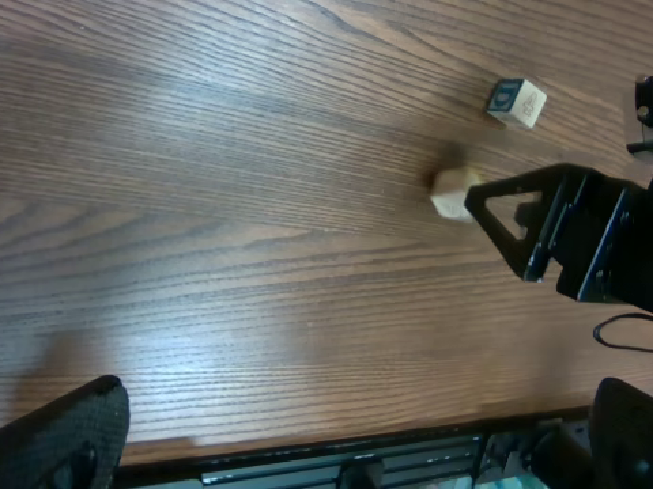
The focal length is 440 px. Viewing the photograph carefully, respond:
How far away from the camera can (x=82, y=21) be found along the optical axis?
25.8 cm

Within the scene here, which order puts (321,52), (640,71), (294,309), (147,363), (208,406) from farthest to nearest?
(640,71) → (294,309) → (147,363) → (321,52) → (208,406)

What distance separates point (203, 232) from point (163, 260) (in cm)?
3.3

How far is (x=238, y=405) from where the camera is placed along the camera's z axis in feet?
1.225

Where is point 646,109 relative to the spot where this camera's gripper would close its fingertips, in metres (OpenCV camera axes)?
(0.170, -0.108, 0.135)

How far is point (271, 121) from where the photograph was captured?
313 millimetres

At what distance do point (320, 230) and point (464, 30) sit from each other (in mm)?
196

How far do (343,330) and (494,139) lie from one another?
0.217 meters

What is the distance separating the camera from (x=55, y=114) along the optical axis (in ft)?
0.877

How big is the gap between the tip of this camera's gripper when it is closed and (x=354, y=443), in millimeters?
370

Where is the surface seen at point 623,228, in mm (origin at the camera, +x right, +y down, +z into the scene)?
(155, -8, 220)

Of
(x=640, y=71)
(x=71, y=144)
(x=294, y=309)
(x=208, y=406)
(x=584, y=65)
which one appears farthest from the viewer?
(x=640, y=71)

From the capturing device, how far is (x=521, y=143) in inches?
15.70

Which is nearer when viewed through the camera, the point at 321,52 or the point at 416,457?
the point at 321,52

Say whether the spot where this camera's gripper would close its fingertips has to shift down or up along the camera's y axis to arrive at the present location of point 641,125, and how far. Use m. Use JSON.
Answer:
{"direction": "up", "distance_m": 0.100}

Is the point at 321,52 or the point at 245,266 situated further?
the point at 245,266

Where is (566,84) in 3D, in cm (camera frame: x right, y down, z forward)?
(22.4, -14.9, 39.8)

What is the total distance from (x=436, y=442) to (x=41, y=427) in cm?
45.9

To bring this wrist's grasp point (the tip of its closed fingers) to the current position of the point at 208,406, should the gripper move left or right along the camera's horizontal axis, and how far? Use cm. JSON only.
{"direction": "left", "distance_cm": 2.6}

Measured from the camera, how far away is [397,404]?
0.441m

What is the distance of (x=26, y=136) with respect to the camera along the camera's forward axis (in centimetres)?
26.6

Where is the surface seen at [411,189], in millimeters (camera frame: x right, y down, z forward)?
(72, -46, 371)

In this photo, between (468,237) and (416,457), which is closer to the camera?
(468,237)

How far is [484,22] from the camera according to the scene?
348 mm

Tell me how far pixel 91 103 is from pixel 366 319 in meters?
0.264

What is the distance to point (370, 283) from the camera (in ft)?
1.263

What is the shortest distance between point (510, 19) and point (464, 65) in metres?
0.057
